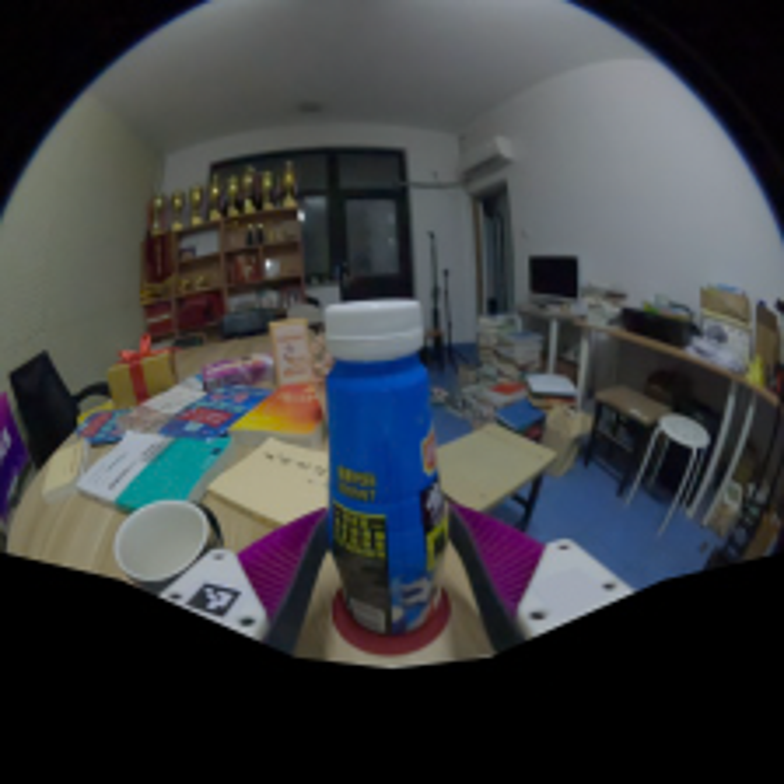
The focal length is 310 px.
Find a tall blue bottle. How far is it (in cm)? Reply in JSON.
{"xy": [386, 509], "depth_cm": 11.0}
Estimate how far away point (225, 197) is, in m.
2.363
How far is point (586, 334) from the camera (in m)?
1.576
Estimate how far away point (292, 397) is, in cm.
60.3
